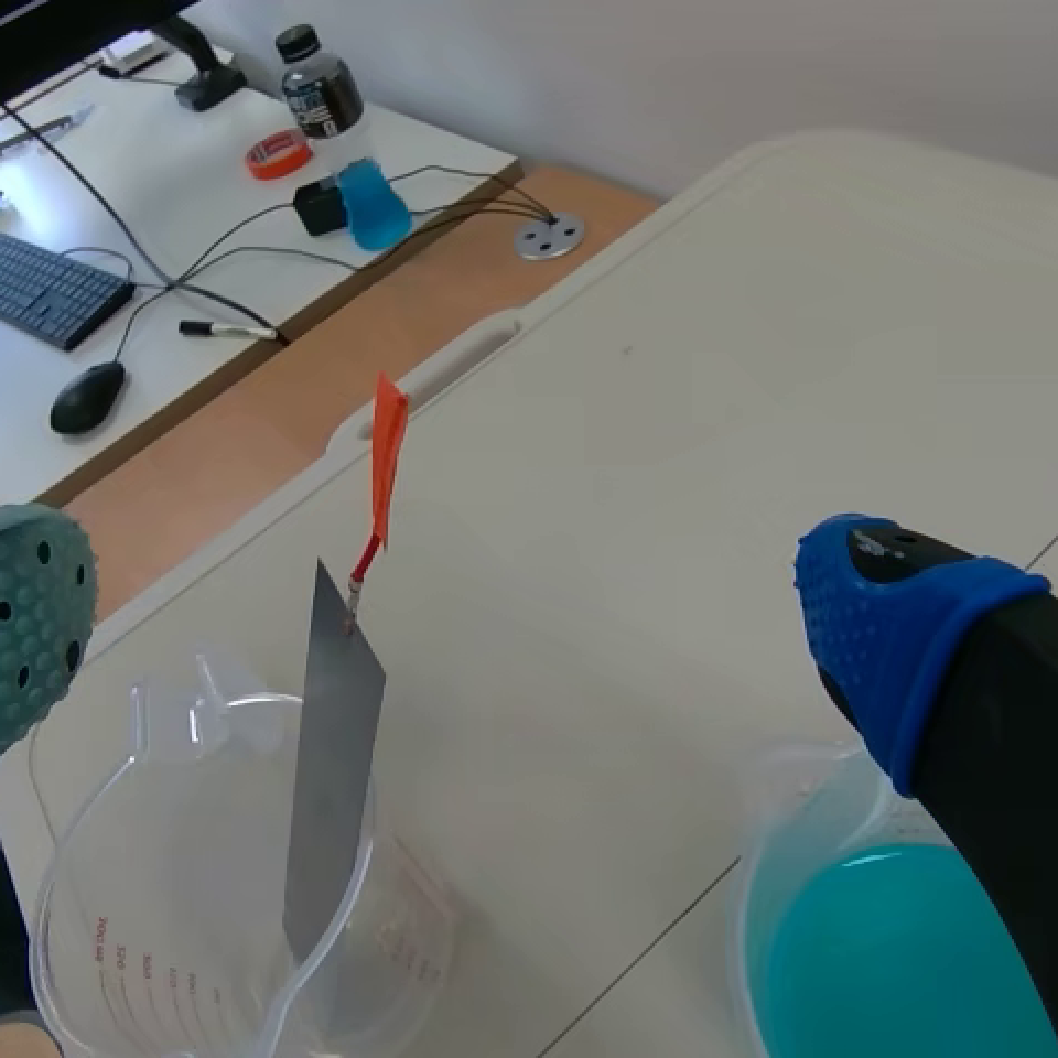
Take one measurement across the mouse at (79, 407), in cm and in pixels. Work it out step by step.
Physical span ≈ 9.6 cm
Edges: (56, 431), (122, 366)
Span in pixels = √((122 - 56)² + (431 - 366)²) = 93 px
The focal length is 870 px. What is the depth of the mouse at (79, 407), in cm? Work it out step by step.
Depth = focal length · physical span / span in pixels = 870 · 9.6 / 93 = 89.8 cm
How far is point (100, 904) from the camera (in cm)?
23.0
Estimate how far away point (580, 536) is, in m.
0.356
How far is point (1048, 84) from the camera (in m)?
0.512
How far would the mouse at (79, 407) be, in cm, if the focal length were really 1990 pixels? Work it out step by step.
Depth = focal length · physical span / span in pixels = 1990 · 9.6 / 93 = 205.4 cm
